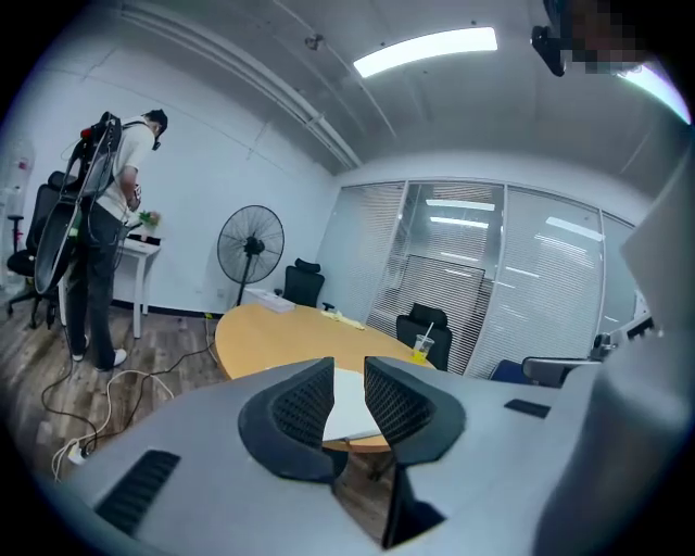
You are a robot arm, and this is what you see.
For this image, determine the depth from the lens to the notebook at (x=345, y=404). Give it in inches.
12.1
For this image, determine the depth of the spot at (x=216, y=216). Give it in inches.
58.4
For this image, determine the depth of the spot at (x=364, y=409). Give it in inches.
11.9
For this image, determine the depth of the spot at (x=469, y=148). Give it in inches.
53.8
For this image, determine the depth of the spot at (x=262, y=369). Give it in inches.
13.7
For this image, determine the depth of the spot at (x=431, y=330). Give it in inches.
48.0
